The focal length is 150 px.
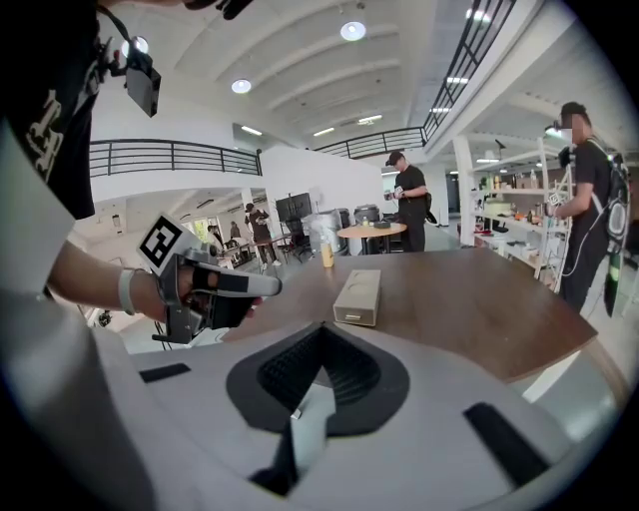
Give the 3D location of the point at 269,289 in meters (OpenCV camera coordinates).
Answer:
(-0.066, 0.049, 0.179)

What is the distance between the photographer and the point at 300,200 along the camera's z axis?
13.736 feet

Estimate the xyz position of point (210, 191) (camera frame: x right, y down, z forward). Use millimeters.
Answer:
(-3287, -1745, 3657)

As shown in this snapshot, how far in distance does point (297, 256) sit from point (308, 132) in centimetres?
693.1

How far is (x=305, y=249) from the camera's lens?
4.11 metres

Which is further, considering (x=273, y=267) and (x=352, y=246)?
(x=273, y=267)

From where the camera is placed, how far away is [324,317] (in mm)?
470

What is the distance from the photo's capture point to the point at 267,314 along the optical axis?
0.53 m

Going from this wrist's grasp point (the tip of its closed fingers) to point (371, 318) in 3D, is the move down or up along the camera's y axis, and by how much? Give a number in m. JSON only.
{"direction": "down", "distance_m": 0.136}

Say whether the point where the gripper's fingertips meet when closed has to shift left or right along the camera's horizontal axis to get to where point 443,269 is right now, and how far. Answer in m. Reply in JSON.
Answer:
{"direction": "right", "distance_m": 0.555}

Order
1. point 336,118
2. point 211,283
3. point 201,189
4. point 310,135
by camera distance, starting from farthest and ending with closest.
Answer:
point 310,135 > point 336,118 > point 201,189 > point 211,283

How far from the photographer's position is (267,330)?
0.45 m

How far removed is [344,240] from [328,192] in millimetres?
1782

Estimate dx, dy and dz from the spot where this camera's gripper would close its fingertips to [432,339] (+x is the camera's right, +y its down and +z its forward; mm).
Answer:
(281, 169, 185)

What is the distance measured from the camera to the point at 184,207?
4368 mm

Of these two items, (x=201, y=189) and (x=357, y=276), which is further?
(x=201, y=189)

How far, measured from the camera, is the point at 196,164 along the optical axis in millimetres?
2972

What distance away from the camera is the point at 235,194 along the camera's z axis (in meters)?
4.77

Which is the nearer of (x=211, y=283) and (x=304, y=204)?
(x=211, y=283)

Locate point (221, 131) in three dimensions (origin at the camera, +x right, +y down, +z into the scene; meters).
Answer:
(-3.175, -3.754, 3.456)

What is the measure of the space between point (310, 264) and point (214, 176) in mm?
4292

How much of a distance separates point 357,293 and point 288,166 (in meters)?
4.94

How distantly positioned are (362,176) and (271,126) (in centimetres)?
477.2

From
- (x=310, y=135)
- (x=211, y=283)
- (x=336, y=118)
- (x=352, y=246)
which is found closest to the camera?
(x=211, y=283)

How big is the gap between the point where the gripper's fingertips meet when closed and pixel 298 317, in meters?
0.43

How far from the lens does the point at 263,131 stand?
190.54 inches

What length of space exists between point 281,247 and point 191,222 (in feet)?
18.32
